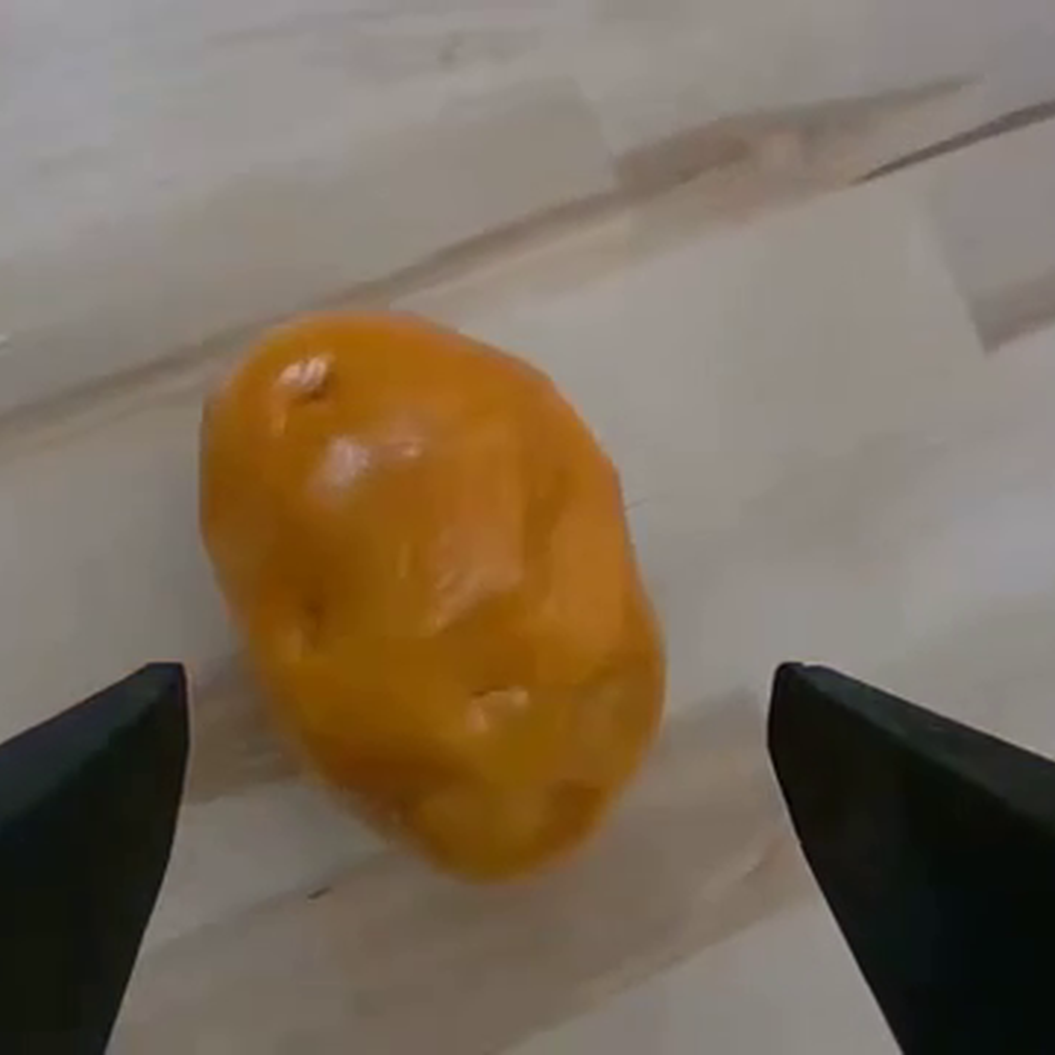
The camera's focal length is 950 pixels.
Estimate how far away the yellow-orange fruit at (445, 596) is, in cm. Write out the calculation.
Physical size ≈ 8.7 cm
Edge pixels: (329, 315), (553, 856)
Size in pixels = √((553 − 329)² + (856 − 315)²) = 586 px
Depth = focal length × physical size ÷ size in pixels = 950 × 8.7 ÷ 586 = 14.1 cm
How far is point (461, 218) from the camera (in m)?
0.191
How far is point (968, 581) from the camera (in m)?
0.198
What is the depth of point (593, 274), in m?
0.194
